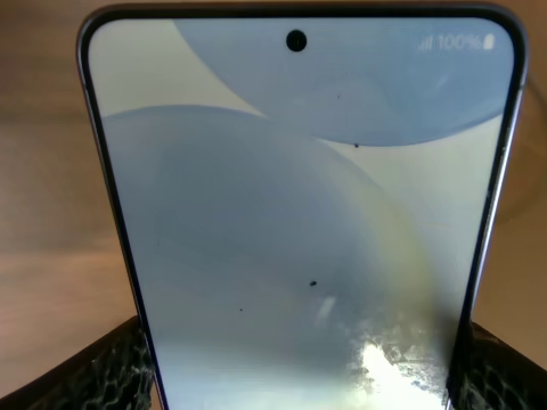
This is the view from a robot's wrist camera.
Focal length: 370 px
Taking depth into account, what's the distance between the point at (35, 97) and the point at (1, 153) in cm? Just about 2.8 cm.
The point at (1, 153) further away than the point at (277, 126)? yes
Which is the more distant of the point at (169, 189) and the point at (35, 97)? The point at (35, 97), it's more distant.
